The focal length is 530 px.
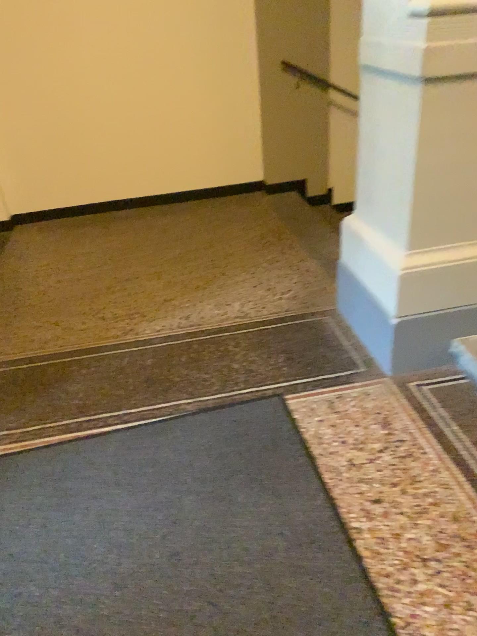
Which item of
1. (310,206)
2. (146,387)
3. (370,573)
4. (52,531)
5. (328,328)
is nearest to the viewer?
(370,573)

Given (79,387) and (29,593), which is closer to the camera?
(29,593)

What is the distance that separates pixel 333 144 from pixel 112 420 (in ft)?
10.9

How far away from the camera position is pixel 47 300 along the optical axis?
126 inches

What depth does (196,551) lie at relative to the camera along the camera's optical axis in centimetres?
162

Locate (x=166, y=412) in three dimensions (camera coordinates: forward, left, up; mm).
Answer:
(2201, 295, -422)

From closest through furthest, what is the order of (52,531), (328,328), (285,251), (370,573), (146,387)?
(370,573), (52,531), (146,387), (328,328), (285,251)

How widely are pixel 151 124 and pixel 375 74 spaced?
250cm

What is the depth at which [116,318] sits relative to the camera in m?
2.94

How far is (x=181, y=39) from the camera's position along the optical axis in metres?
4.01

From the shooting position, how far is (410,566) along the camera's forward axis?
1521mm

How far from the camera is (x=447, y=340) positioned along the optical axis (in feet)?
7.40

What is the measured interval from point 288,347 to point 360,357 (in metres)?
0.34

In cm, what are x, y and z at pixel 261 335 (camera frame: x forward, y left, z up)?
(266, -12, -12)

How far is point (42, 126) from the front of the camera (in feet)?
13.5

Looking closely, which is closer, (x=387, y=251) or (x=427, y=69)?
(x=427, y=69)

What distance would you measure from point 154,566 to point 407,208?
1516mm

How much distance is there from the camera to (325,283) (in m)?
3.08

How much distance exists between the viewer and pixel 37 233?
4.21 meters

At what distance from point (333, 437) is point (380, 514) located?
1.20ft

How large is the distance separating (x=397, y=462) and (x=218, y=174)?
3.30 metres

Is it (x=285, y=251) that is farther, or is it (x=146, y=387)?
(x=285, y=251)

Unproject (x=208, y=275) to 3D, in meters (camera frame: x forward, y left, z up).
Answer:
(3.30, 0.18, 0.22)
